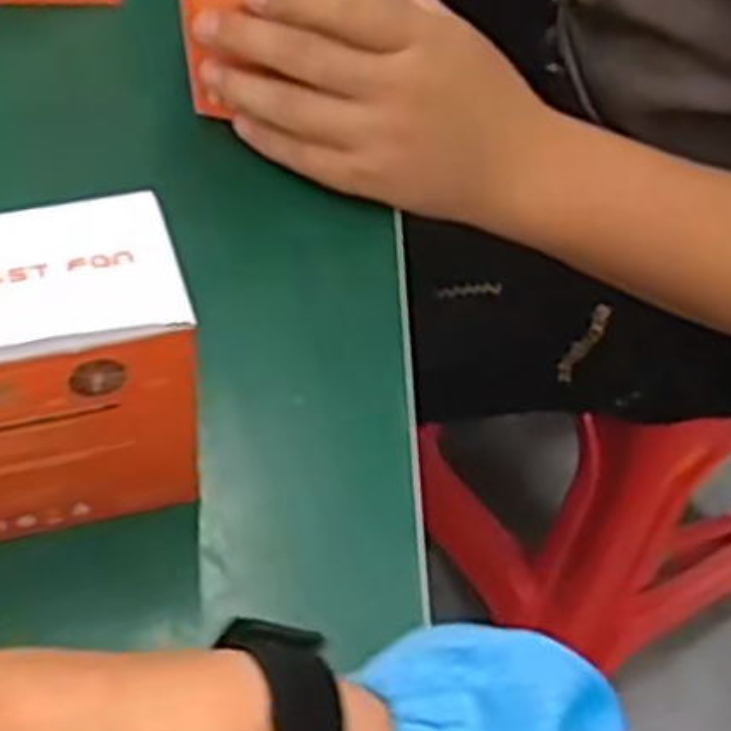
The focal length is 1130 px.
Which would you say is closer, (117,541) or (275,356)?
(117,541)

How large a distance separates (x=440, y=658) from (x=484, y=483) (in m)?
0.987

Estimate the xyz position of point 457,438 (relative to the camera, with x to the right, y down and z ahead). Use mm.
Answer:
(103, 85, 1298)

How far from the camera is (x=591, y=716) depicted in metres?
0.303

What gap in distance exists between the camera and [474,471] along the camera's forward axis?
129.7cm

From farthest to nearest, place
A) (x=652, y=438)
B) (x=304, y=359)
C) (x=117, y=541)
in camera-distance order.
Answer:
(x=652, y=438), (x=304, y=359), (x=117, y=541)

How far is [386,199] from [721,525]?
77.4 cm

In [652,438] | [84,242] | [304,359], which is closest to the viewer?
[84,242]

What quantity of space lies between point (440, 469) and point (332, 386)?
0.650 meters

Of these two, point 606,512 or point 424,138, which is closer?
point 424,138

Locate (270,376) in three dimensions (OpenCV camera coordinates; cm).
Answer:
(-4.1, 0.5, 47.6)

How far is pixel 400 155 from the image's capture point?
51.9 centimetres

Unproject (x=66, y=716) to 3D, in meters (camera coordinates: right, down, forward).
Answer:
(-0.071, 0.083, 0.259)

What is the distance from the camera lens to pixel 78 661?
27.3 cm

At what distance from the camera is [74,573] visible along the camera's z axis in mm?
403

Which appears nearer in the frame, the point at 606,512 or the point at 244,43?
the point at 244,43

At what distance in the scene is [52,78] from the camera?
57.9 cm

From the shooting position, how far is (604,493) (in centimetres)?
97.6

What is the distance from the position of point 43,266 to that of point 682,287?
331 mm

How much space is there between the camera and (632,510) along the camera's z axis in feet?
3.212

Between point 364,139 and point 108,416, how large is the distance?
8.18 inches

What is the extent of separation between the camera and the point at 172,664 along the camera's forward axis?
0.906 ft

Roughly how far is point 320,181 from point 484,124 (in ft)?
0.261
